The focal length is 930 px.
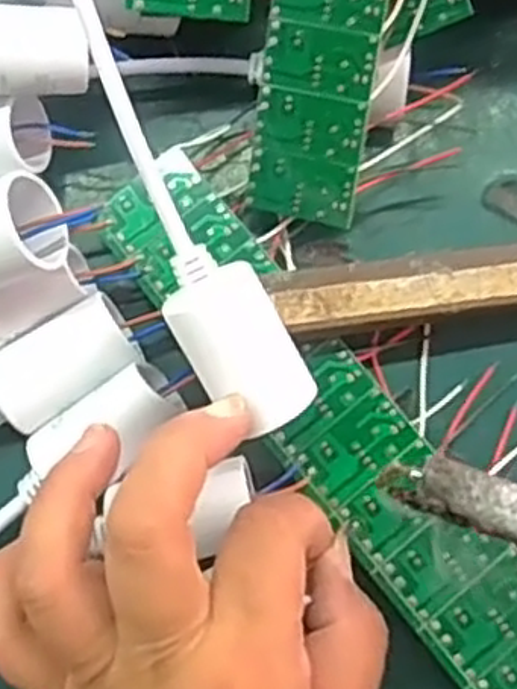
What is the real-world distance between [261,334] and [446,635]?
0.349 ft

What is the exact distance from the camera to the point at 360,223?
0.322 meters

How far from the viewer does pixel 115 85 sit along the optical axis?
0.244 meters

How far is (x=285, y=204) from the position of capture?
300 mm

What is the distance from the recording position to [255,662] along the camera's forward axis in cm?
23.9

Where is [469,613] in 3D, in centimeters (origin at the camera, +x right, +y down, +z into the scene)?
(6.3, 7.8, 28.7)

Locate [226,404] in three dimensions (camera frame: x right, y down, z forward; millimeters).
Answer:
(-8, 15, 252)

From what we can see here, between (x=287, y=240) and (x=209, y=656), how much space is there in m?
0.134

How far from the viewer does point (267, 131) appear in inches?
11.48

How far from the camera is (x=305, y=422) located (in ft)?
0.972

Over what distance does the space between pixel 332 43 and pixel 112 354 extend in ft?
0.383

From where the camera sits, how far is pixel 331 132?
28.6cm

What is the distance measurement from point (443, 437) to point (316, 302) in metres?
0.062

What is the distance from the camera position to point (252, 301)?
10.34 inches

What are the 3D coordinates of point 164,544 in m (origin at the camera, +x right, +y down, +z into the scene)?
(-0.022, 0.046, 0.229)

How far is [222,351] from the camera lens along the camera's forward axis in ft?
0.850

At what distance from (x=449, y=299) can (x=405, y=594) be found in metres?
0.089

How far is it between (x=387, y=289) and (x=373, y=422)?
1.66 inches
